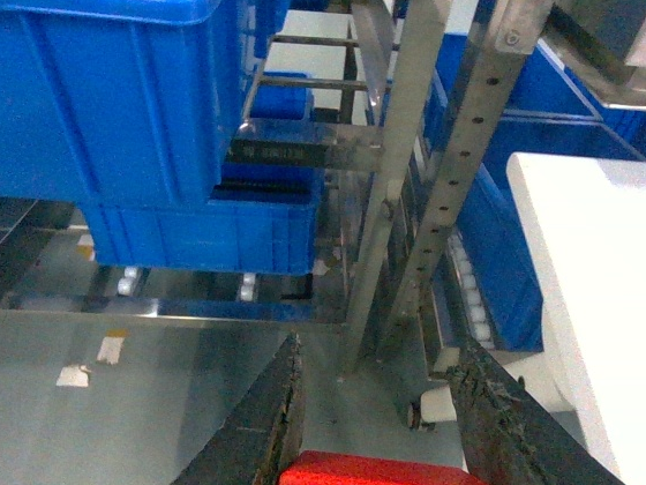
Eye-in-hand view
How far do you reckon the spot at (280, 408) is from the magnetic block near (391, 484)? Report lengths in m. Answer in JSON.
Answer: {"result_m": 0.021}
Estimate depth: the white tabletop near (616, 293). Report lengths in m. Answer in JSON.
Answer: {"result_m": 0.329}
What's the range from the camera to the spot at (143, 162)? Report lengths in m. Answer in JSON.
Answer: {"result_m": 0.360}
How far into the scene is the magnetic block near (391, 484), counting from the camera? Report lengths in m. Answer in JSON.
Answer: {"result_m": 0.070}
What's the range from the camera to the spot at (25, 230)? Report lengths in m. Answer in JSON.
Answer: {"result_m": 0.923}
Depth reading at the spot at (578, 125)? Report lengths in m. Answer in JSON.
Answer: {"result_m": 0.949}
